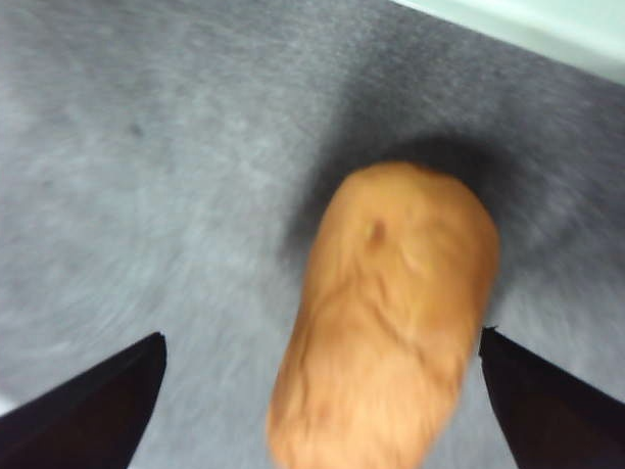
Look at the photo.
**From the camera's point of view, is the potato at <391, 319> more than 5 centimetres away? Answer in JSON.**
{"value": true}

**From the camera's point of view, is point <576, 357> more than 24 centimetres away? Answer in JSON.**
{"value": false}

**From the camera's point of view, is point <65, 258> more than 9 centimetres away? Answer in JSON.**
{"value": true}

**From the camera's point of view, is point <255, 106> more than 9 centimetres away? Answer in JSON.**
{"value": true}

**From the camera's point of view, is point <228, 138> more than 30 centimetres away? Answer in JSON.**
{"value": false}

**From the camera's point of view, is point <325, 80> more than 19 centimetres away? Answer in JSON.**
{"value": false}

